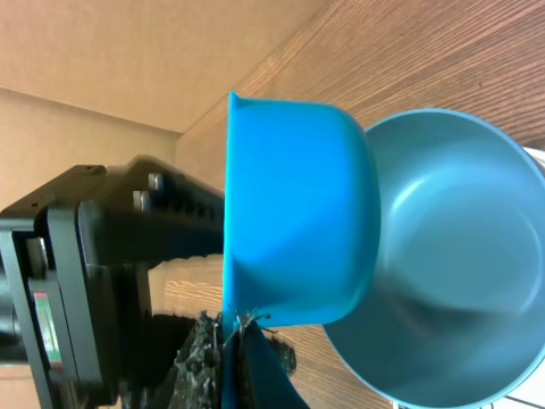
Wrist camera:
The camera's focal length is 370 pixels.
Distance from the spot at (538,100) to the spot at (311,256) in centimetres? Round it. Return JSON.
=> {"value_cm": 26}
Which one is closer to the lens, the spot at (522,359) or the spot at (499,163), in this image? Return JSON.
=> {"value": "spot at (522,359)"}
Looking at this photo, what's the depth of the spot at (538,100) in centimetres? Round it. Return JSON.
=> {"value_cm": 27}
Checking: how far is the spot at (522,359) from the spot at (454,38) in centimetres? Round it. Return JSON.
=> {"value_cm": 25}
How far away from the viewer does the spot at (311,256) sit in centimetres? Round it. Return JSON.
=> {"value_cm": 9}
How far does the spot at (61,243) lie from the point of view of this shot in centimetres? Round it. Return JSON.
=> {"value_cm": 11}
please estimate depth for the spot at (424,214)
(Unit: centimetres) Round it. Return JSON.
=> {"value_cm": 29}
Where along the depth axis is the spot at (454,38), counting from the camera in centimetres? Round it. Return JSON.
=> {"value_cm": 32}
